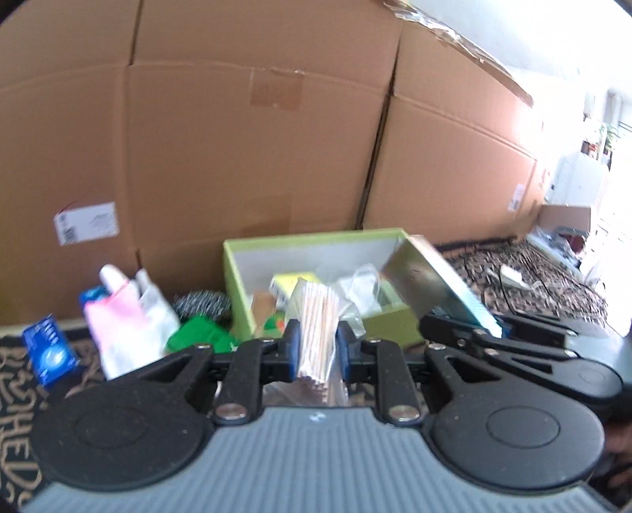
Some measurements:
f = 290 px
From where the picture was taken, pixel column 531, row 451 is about 1.5 in away.
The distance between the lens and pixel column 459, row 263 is 24.5 in.
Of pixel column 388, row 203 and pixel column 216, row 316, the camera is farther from pixel column 388, row 203.
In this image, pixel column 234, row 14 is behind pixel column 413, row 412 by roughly 6.5 in.
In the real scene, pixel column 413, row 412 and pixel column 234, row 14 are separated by 14.1 in, point to point.
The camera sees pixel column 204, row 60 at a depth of 9.5 in.
